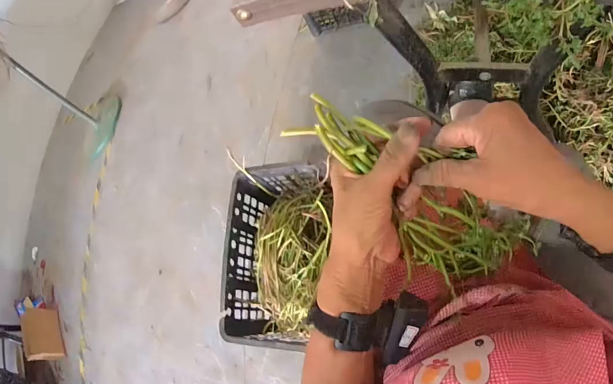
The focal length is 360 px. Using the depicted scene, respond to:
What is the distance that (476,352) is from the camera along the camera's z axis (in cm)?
23.2

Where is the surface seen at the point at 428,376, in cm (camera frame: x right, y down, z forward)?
(8.2, 13.7, 22.7)

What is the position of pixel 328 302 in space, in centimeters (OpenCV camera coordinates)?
(1.6, 9.1, 29.0)

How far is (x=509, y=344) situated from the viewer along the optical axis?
225 mm

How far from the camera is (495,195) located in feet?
0.70

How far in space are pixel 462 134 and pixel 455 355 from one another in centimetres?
17.3

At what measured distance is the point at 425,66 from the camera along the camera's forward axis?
638 mm

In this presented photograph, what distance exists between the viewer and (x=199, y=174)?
4.983 feet

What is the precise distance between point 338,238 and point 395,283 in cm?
7.7

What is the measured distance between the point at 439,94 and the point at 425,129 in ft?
1.63

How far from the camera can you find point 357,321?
0.28 metres

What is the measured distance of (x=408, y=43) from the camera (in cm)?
57.9

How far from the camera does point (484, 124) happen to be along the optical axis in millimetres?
216

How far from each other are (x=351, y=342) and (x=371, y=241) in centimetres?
8.9

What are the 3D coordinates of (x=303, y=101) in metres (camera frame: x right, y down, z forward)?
(-0.024, -0.354, 1.394)

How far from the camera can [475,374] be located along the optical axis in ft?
0.68
